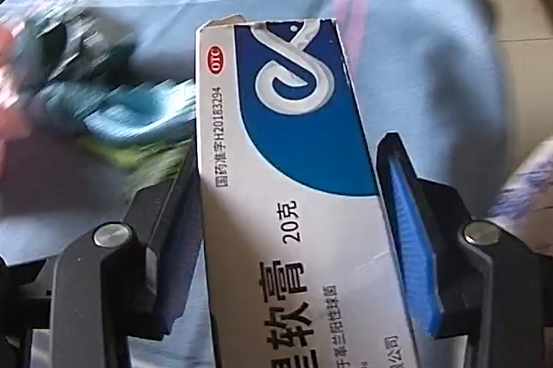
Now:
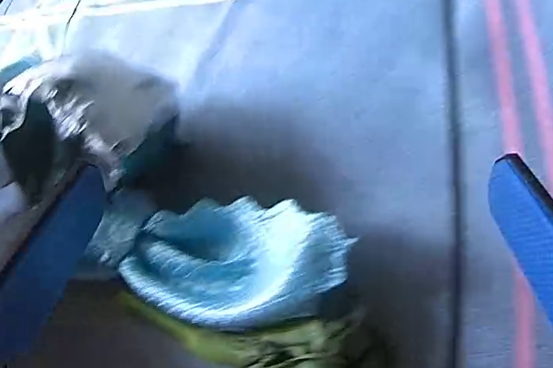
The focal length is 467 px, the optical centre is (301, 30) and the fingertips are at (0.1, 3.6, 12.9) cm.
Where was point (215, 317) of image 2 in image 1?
[134, 133]
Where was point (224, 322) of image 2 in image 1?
[138, 135]
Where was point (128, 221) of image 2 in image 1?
[97, 93]
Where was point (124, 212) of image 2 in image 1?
[96, 89]
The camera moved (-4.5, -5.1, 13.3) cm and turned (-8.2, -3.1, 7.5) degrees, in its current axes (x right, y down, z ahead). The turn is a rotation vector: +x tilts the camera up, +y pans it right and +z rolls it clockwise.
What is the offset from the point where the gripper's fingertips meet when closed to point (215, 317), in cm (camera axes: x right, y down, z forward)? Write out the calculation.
Same point in image 1: (134, 133)
Lens distortion: too large to triangulate
Depth by eye ≈ 11.5 cm
Right of the camera ≈ -2.5 cm
Down from the camera ≈ 8.4 cm
Offset = (right, down, depth) − fingertips = (-2.5, 8.4, 11.5) − (0.1, 3.6, 12.9) = (-2.6, 4.8, -1.4) cm
Between the fingers? no
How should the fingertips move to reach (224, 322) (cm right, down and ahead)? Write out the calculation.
Same point in image 1: (138, 135)
Lens distortion: too large to triangulate
Depth by eye ≈ 11.4 cm
Right of the camera ≈ -2.2 cm
Down from the camera ≈ 8.5 cm
Offset = (right, down, depth) − fingertips = (-2.2, 8.5, 11.4) − (0.1, 3.6, 12.9) = (-2.3, 4.9, -1.5) cm
Between the fingers? no
